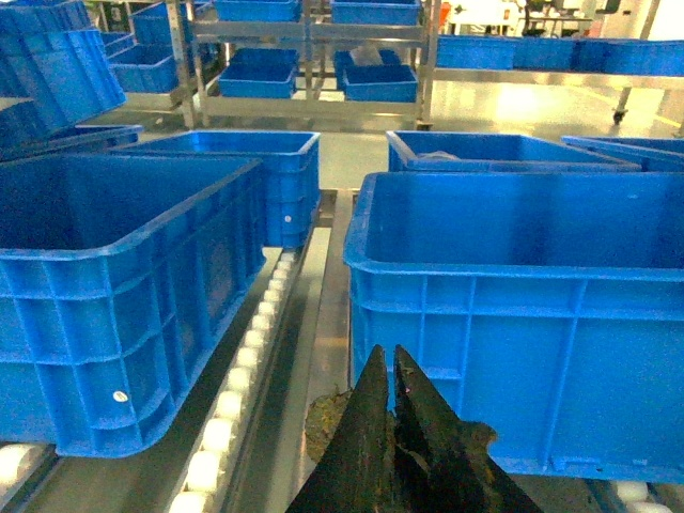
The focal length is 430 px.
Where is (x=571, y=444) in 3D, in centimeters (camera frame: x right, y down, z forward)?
(15.4, 12.5, 30.1)

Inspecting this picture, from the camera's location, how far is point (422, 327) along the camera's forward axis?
10.53 inches

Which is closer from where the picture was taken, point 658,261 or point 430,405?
point 430,405

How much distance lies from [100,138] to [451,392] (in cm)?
89.2

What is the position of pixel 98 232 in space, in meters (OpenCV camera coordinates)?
(-0.402, -0.054, 0.683)

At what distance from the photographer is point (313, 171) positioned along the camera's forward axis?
35.86 inches

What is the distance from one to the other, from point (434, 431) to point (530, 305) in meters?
0.206

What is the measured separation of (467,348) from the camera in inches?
10.69

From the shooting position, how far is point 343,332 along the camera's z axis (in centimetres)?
47.1

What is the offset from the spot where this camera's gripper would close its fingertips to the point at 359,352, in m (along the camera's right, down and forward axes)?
(-0.003, 0.037, 0.200)

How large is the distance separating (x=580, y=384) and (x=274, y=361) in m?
0.323

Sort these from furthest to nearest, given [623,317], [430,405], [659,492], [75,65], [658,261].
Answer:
[75,65]
[658,261]
[659,492]
[623,317]
[430,405]

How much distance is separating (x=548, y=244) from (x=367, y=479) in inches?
22.34

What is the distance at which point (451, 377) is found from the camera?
0.279 m

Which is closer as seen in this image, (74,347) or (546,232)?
(74,347)

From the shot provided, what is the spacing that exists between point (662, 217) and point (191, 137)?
925 millimetres

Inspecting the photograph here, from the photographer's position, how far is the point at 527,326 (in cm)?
26.4

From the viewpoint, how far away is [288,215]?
2.356 feet

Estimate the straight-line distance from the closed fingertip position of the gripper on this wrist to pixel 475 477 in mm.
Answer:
37

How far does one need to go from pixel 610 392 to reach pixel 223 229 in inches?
15.49

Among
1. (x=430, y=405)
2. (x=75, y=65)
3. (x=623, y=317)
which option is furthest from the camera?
(x=75, y=65)

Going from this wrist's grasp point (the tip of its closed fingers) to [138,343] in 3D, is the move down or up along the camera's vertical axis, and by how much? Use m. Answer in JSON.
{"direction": "down", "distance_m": 0.032}

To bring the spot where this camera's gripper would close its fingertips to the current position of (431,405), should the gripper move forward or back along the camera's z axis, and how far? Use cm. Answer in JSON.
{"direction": "back", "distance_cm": 2.0}

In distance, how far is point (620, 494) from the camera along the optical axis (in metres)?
0.305

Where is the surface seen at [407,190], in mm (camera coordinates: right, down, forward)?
(71, -96, 547)

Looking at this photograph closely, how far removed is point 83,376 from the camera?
0.289 m

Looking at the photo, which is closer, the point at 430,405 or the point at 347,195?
the point at 430,405
